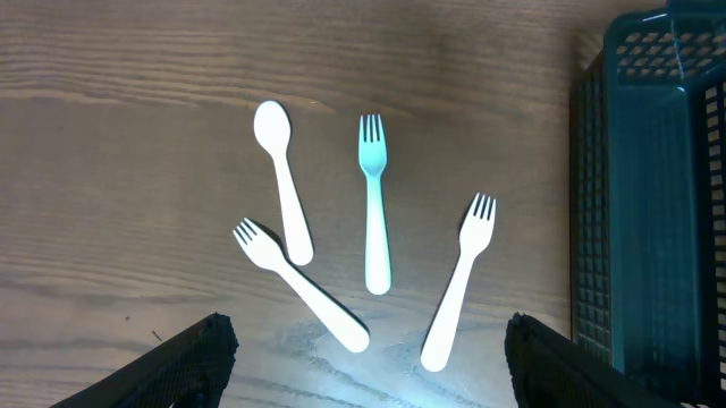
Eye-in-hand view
Operator: how far away is the white spoon near column 284, row 180 from the point at column 672, row 138
In centimeters, please. Round it. Reply in plain English.
Robot: Straight line: 35cm.
Operator: how far away is the teal fork near column 374, row 204 from the point at column 516, row 292
In centimeters, please. Round it. Reply in plain English.
Robot: Straight line: 15cm.
Operator: how far away is the point at column 480, row 153 from the point at column 609, row 43
In centimeters, please. Round it. Reply in plain English.
Robot: Straight line: 12cm.
Operator: how far away is the point at column 370, row 51 from the point at column 500, row 73
In centimeters, please. Round it. Reply in plain English.
Robot: Straight line: 13cm.
Operator: What depth would a depth sensor at the camera report for the white spoon near column 284, row 180, in centimeters? Round it. Reply in plain English.
Robot: 35cm, roughly.
Operator: please estimate depth for the teal fork near column 374, row 204
In centimeters, please. Round it. Reply in plain English.
Robot: 34cm, roughly.
